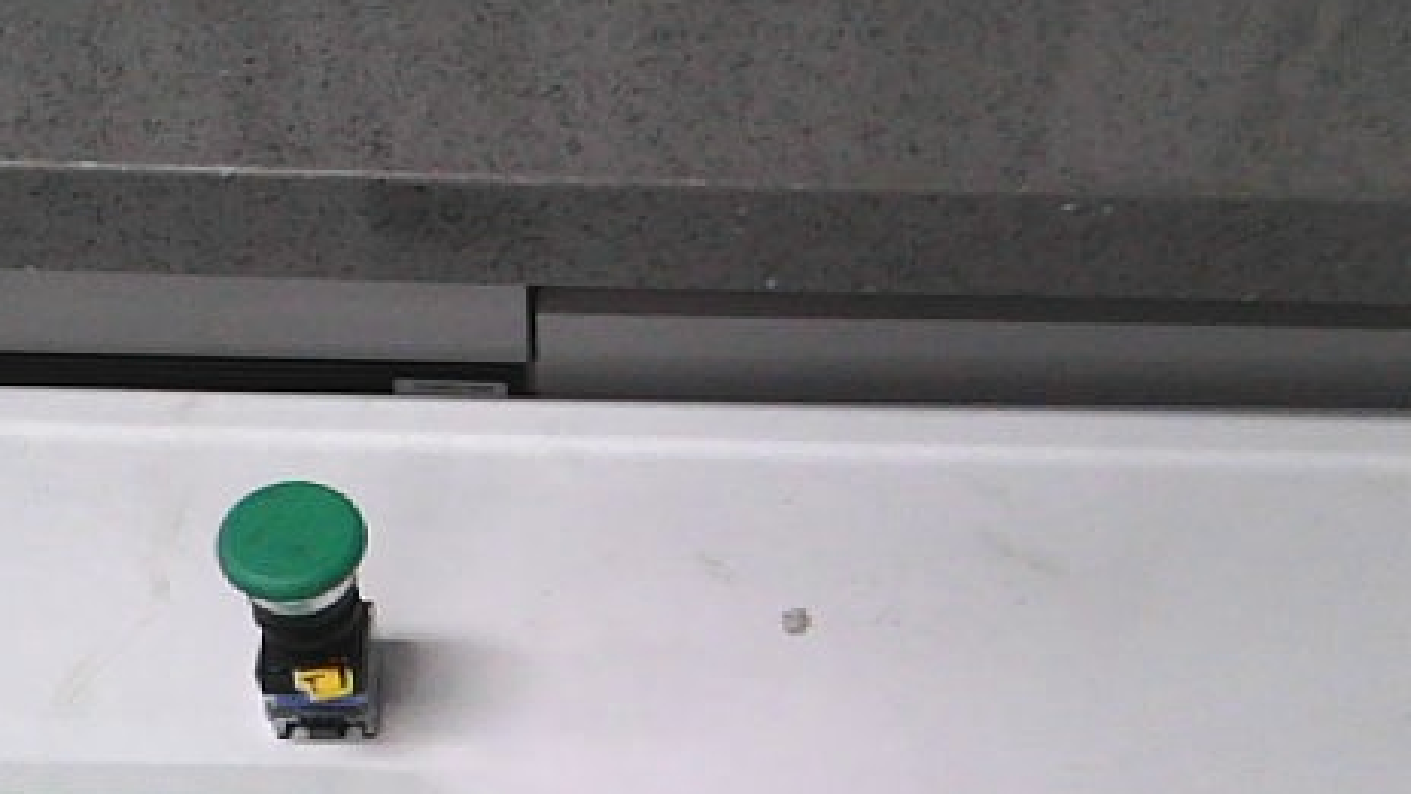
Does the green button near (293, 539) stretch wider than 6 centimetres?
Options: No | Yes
No
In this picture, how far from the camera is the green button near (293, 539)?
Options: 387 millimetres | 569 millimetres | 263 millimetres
387 millimetres
